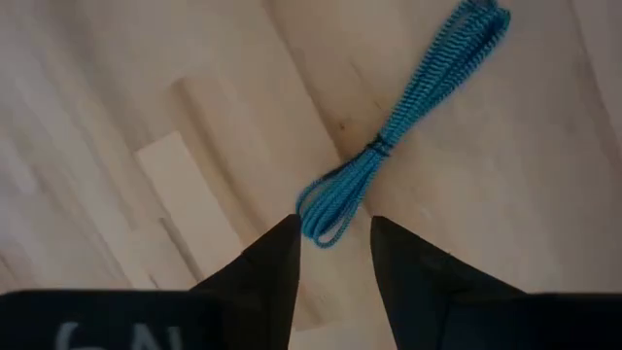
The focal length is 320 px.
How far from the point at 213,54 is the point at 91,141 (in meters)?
0.118

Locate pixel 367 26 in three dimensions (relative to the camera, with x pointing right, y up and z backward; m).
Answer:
(0.032, 0.088, -0.182)

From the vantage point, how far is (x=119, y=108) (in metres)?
0.221

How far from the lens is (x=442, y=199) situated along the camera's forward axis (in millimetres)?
202

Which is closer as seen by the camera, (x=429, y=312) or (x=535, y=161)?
(x=429, y=312)

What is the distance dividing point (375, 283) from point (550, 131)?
0.476 ft

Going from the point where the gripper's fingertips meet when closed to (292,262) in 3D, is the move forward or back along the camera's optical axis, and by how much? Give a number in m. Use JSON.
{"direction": "back", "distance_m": 0.028}

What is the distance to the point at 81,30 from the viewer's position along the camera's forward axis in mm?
211

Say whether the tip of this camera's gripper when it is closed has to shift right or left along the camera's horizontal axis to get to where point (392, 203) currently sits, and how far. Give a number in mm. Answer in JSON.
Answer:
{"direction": "right", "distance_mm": 42}

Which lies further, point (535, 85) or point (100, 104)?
point (100, 104)

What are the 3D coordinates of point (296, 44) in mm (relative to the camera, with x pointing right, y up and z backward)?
(-10, 81, -190)

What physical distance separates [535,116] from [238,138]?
0.182 meters

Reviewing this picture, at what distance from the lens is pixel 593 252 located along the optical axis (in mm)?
195

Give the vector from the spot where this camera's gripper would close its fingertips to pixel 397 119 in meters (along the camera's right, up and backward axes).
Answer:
(0.040, 0.054, -0.076)

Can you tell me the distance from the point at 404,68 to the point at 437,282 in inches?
5.96

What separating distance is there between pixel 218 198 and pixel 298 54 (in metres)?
0.113

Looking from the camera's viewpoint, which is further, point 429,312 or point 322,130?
point 322,130

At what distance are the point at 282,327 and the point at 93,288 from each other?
0.905 feet

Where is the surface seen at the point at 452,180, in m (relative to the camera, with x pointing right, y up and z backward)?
(0.088, -0.001, -0.198)

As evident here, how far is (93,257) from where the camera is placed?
10.27 inches

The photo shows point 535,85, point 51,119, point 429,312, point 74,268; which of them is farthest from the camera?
point 74,268

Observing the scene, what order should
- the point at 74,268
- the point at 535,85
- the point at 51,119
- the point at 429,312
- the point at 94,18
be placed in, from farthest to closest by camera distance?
the point at 74,268 → the point at 51,119 → the point at 94,18 → the point at 535,85 → the point at 429,312

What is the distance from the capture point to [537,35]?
0.170 meters

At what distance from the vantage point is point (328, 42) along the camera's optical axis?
18.7cm

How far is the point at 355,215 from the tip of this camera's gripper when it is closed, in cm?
10.5

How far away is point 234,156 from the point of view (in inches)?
8.50

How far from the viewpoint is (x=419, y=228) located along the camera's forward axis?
8.24 inches
